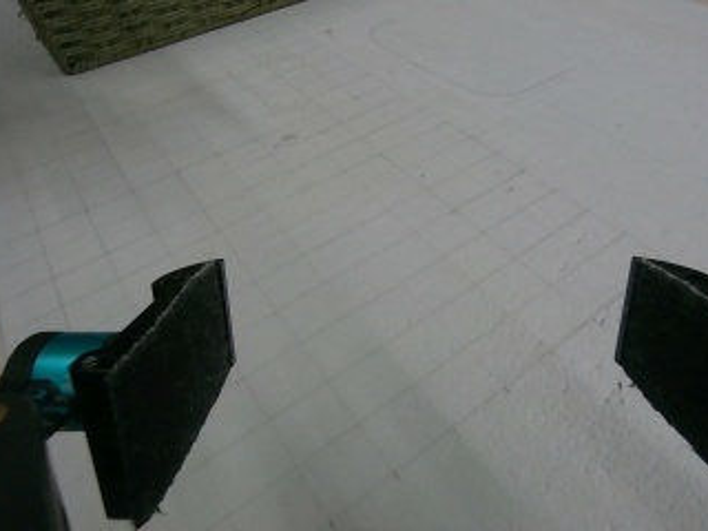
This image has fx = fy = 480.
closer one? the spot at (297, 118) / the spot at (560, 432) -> The spot at (560, 432).
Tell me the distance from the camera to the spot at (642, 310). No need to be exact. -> 4 in.
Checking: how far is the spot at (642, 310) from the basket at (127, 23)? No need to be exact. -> 15 in.
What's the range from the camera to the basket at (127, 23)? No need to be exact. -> 14 in.
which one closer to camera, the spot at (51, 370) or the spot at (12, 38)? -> The spot at (51, 370).
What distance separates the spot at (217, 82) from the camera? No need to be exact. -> 13 in.
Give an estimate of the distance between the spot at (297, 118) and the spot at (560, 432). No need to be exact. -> 9 in.
